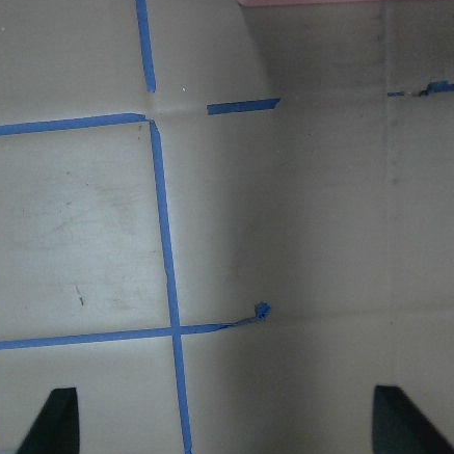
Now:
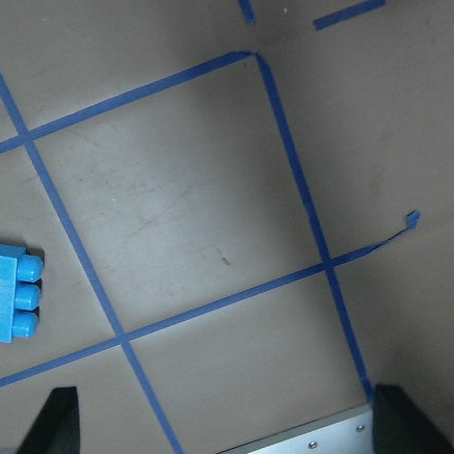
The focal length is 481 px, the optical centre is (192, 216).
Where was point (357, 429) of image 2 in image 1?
out of view
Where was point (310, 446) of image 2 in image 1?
out of view
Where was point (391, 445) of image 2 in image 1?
on the gripper
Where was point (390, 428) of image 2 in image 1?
on the gripper
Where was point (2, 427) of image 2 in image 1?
out of view
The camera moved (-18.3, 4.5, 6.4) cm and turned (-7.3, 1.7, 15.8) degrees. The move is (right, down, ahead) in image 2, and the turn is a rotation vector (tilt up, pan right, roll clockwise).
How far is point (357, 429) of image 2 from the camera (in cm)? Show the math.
Match in image 1: out of view, so can't triangulate
Depth ≈ 53.4 cm
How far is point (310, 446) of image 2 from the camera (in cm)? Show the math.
Match in image 1: out of view, so can't triangulate
Depth ≈ 53.6 cm
